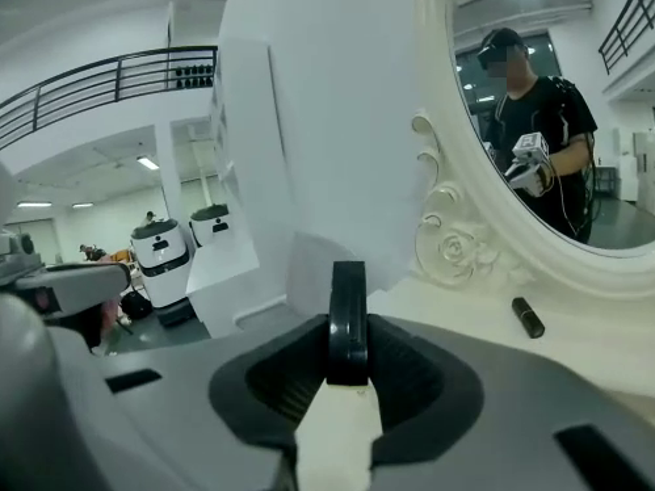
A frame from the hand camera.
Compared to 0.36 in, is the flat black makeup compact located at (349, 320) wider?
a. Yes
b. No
a
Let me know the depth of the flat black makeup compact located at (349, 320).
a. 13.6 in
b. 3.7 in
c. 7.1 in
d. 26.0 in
b
